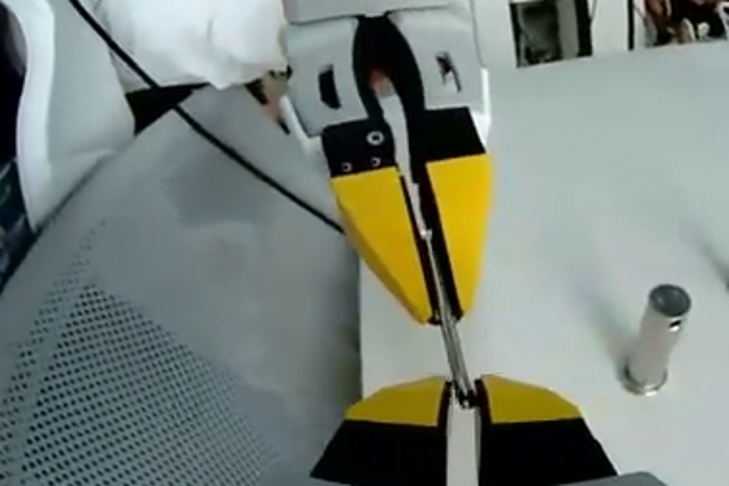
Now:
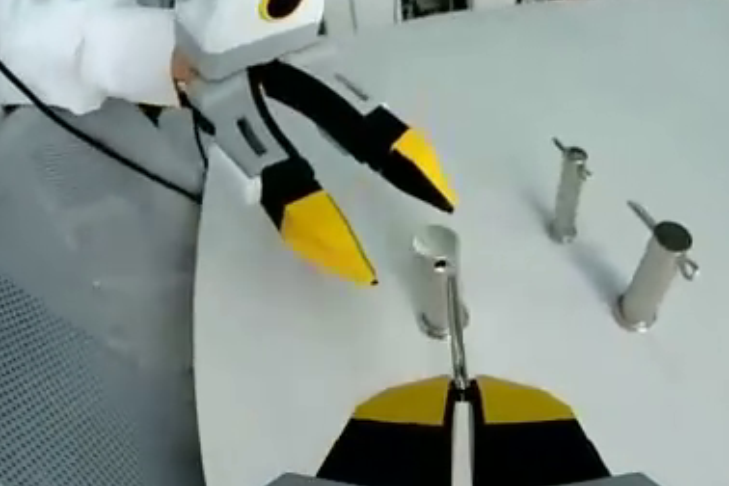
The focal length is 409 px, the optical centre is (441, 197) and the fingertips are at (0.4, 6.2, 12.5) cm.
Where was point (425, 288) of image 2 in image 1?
[642, 344]
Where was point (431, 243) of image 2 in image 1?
[667, 304]
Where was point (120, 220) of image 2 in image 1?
[268, 246]
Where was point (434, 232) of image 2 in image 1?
[670, 293]
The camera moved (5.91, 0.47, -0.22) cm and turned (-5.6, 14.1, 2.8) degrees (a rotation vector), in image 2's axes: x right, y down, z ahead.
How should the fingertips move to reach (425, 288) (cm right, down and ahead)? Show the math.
In image 1: (642, 344)
Lens distortion: too large to triangulate
Estimated depth ≈ 18.6 cm
Right of the camera = (x - centre x) · depth / focal length = (425 - 441) · 18.6 / 409 = -0.7 cm
Down from the camera = (y - centre y) · depth / focal length = (288 - 197) · 18.6 / 409 = 4.1 cm
Offset = (right, down, depth) - fingertips = (-0.7, 4.1, 18.6) - (0.4, 6.2, 12.5) = (-1.1, -2.1, 6.1) cm
Would closing now pinch that exact spot? no
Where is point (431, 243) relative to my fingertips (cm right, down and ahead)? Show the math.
In image 1: (667, 304)
Lens distortion: too large to triangulate
Estimated depth ≈ 16.8 cm
Right of the camera = (x - centre x) · depth / focal length = (431 - 441) · 16.8 / 409 = -0.4 cm
Down from the camera = (y - centre y) · depth / focal length = (243 - 197) · 16.8 / 409 = 1.9 cm
Offset = (right, down, depth) - fingertips = (-0.4, 1.9, 16.8) - (0.4, 6.2, 12.5) = (-0.8, -4.3, 4.3) cm
Would closing now pinch that exact spot? no
